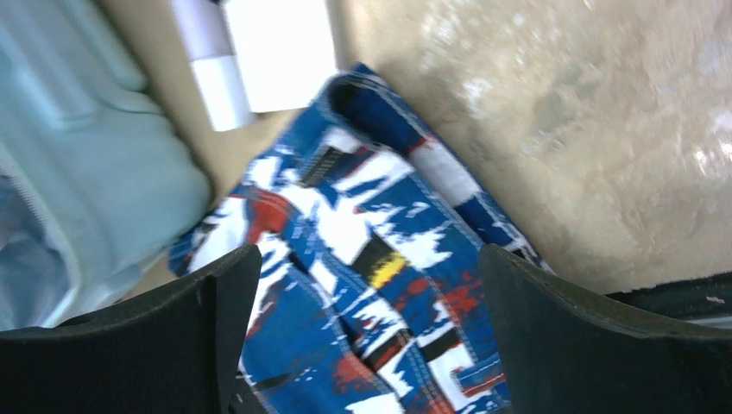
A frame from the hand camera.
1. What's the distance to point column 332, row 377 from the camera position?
Point column 332, row 377 lies at roughly 293 mm from the camera.
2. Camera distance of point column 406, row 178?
Seen from the camera, point column 406, row 178 lies at a depth of 177 mm.
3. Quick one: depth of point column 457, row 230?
Looking through the camera, point column 457, row 230 is about 177 mm away.
